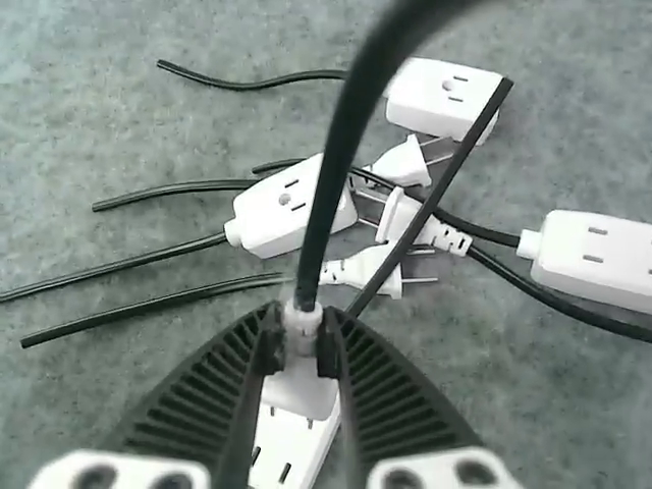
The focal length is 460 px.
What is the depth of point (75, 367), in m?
0.20
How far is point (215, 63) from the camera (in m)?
0.26
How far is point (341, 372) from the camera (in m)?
0.10
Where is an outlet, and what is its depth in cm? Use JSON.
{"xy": [292, 442], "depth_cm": 16.3}
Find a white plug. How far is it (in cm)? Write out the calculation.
Position in the image: (594, 257)
Opposite edges: (581, 296), (597, 214)
Apparent size = sqrt((597 - 581)^2 + (296 - 214)^2) = 84 px
Physical size: about 3.1 cm
Depth = focal length * physical size / apparent size = 460 * 3.1 / 84 = 17.0 cm
